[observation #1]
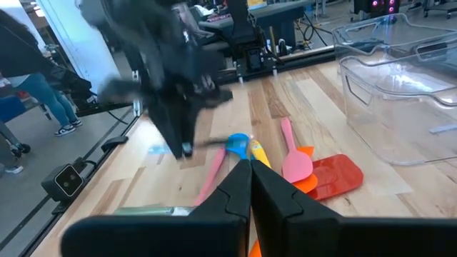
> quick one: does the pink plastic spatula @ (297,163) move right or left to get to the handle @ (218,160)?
Left.
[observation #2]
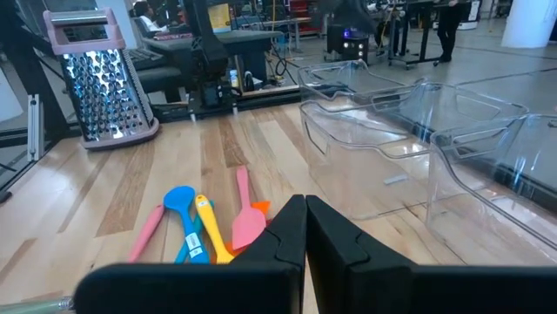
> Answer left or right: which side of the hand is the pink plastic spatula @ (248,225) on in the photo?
Left.
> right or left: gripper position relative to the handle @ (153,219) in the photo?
Right.
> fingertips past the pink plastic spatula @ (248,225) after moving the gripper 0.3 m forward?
Yes.
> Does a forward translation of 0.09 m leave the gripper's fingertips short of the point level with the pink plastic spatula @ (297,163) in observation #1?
Yes.
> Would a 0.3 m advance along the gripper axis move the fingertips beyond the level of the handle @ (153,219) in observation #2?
Yes.
